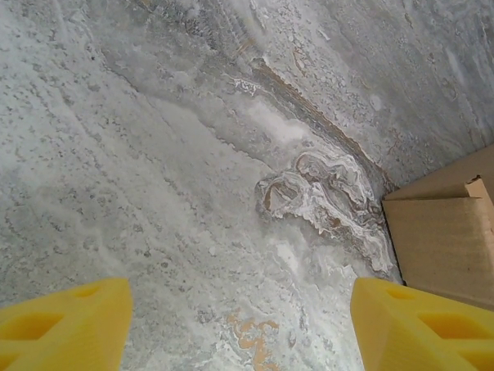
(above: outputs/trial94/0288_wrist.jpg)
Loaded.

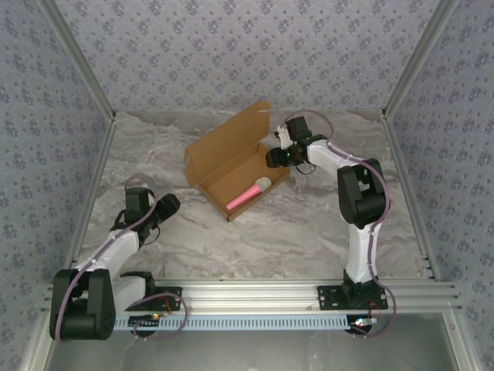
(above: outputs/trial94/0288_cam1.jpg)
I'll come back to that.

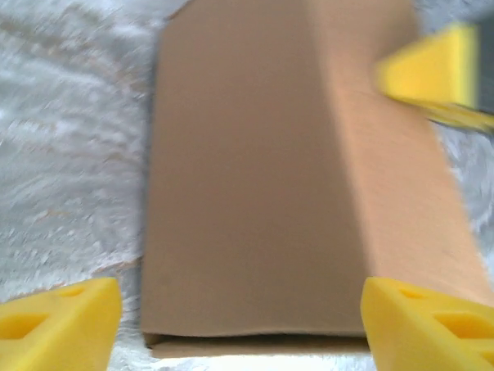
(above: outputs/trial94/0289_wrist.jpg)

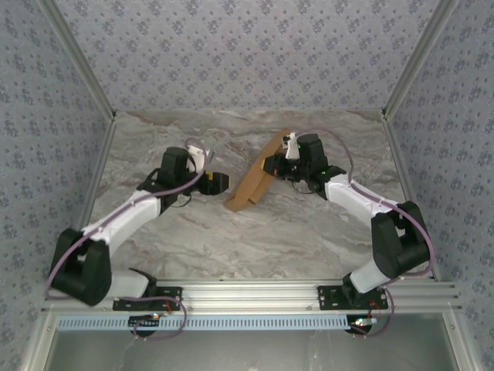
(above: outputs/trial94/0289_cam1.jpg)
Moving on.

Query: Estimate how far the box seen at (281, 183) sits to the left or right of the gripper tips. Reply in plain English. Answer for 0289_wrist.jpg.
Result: Roughly 0.8 in to the right for the box seen at (281, 183).
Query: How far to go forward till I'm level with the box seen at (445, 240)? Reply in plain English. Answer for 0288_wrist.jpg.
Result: Around 2.5 in forward.
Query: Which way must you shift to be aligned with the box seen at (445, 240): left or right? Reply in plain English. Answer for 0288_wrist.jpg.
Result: Right, that's it.
